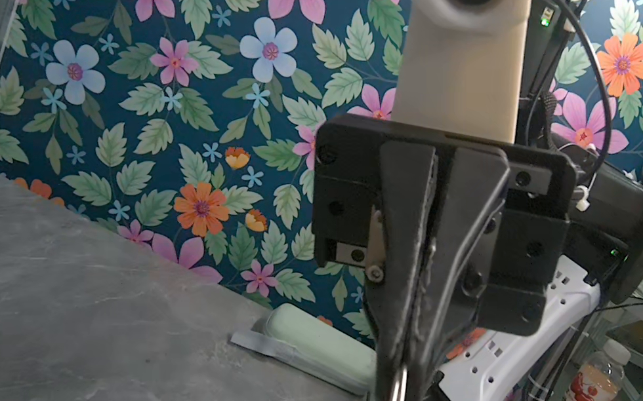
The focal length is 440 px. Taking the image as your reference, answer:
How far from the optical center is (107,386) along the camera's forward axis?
0.51 metres

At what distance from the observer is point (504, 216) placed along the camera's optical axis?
0.525 ft

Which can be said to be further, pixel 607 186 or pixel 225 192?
pixel 225 192

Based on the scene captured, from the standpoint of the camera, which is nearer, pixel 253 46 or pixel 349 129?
pixel 349 129

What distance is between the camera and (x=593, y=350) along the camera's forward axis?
2.167 feet

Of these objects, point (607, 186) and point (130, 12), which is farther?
point (130, 12)

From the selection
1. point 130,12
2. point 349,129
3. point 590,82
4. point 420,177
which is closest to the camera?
point 420,177

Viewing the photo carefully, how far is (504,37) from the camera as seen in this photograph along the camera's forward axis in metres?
0.14

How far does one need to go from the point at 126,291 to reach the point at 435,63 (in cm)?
58.7

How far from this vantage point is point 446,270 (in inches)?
4.53

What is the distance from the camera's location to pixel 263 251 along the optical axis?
788mm

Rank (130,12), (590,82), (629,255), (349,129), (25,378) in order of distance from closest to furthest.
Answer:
1. (349,129)
2. (629,255)
3. (25,378)
4. (590,82)
5. (130,12)

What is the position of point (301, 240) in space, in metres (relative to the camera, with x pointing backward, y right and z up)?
(-0.771, -0.026, -0.064)

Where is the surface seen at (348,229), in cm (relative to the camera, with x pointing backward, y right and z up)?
(-18.7, 1.3, -1.1)

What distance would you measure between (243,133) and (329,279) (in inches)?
10.51

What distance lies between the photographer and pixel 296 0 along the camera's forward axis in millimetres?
679

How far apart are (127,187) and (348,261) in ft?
2.25

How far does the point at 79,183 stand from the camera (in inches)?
32.21

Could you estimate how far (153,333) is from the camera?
0.59 metres

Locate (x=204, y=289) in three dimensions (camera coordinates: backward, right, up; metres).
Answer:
(-0.711, -0.163, -0.124)

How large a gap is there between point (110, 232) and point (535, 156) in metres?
0.71

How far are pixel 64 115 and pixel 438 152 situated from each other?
77.9cm

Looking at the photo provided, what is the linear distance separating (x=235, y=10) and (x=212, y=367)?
18.61 inches
